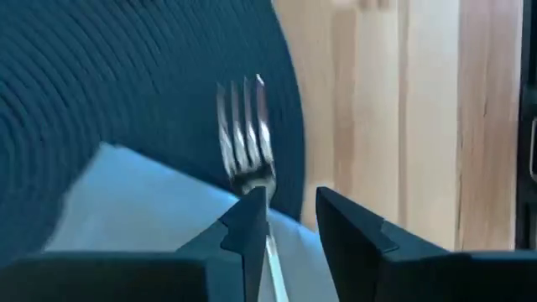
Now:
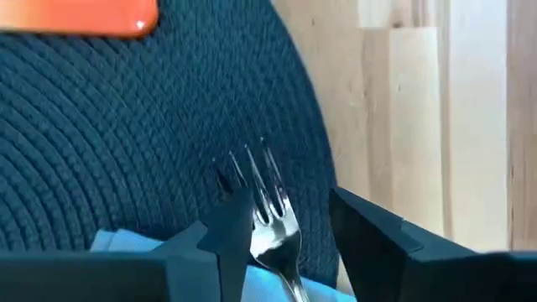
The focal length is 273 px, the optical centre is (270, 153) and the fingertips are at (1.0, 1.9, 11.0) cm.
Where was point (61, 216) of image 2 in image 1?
[63, 131]
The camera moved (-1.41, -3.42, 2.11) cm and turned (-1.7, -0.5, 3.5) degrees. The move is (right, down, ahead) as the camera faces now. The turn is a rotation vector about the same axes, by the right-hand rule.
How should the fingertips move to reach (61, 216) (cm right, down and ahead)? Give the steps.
Same point in image 1: (63, 131)
Lens distortion: small
Corrected for the turn = (63, 131) rotated by (1.7, 0.5, -3.5) degrees = (65, 136)
Shift in y = 136 - 216 = -80 px
Pixels from centre = 136 - 153 = -17 px
Depth = (focal length * move down - pixels from centre * move ahead) / shift = (273 * (-3.42) - (-17) * 2.11) / (-80) = (-933.66 - (-35.87)) / (-80) = -897.79 / (-80) = 11.2 cm
Right of the camera = (x - centre x) * depth / focal length = (61 - 270) * 11.2 / 273 = -8.6 cm
Down from the camera = (y - centre y) * depth / focal length = (216 - 153) * 11.2 / 273 = 2.6 cm
Offset = (right, down, depth) - fingertips = (-8.6, 2.6, 11.2) - (1.0, 1.9, 11.0) = (-9.6, 0.7, 0.2) cm
Between the fingers? no
